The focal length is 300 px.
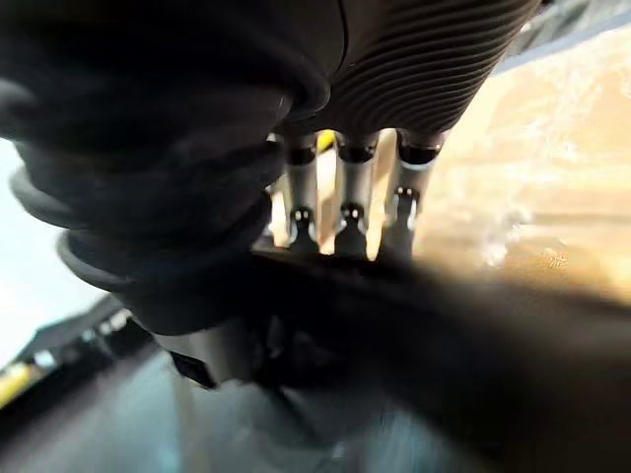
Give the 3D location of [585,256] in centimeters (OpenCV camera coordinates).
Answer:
(9.2, 0.3, 9.9)

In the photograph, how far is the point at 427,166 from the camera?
0.361ft

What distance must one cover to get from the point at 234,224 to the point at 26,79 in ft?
0.144

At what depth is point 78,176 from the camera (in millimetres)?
52

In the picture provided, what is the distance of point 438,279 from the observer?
0.078 m

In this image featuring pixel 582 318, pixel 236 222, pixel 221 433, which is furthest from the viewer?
pixel 221 433

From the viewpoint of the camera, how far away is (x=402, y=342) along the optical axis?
7.1cm

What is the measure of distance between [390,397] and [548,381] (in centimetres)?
3.0

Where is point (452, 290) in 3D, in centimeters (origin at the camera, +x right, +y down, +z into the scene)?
(3.4, 1.0, 7.1)

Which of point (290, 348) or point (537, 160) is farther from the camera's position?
point (537, 160)

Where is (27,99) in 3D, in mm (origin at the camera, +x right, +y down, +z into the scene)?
(-38, -20, 40)

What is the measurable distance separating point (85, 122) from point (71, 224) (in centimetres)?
2.5

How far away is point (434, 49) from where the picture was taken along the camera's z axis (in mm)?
62

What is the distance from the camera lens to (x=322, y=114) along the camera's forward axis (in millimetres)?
87

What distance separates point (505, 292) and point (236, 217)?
0.206 feet

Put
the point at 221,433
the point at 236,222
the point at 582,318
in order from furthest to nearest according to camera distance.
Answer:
the point at 221,433
the point at 236,222
the point at 582,318

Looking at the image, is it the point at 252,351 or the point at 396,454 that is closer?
the point at 396,454

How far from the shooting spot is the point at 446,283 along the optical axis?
7.4 cm

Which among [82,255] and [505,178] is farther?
[505,178]

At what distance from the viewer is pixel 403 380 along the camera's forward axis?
0.062 m

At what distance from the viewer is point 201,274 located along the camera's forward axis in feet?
0.255

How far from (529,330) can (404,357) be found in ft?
0.080

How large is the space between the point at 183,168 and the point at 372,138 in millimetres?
69
